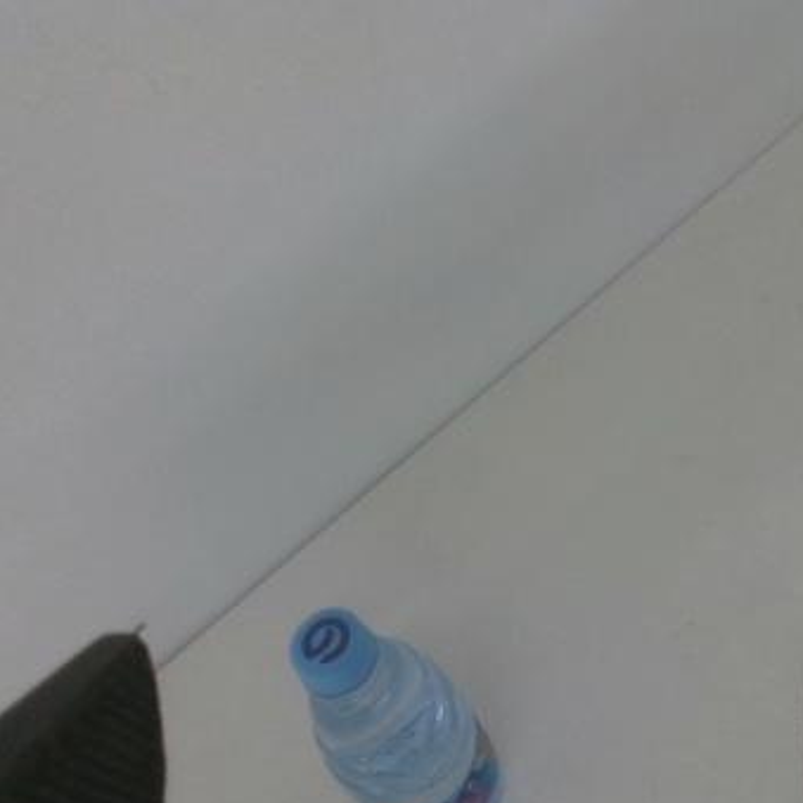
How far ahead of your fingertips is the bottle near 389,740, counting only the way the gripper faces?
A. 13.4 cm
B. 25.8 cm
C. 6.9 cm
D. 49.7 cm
B
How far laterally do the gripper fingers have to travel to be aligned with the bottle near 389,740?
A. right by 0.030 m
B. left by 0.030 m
B
